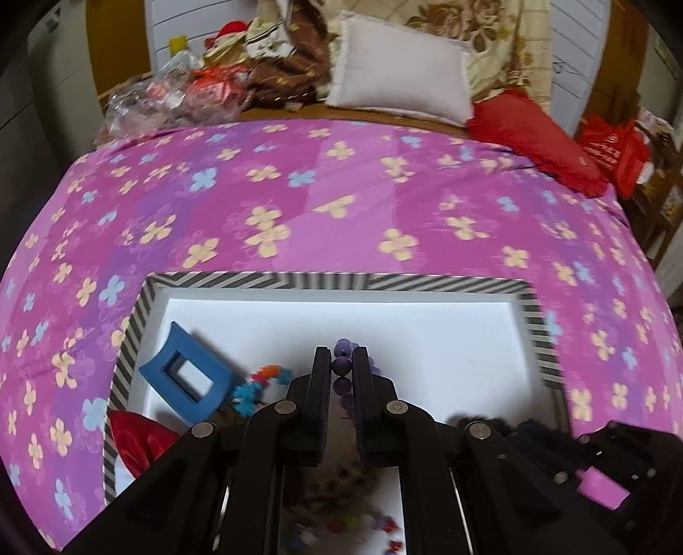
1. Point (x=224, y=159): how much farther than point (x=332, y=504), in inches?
Approximately 9.5 in.
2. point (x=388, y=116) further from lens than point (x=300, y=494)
Yes
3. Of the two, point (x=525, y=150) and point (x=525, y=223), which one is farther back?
Point (x=525, y=150) is further away.
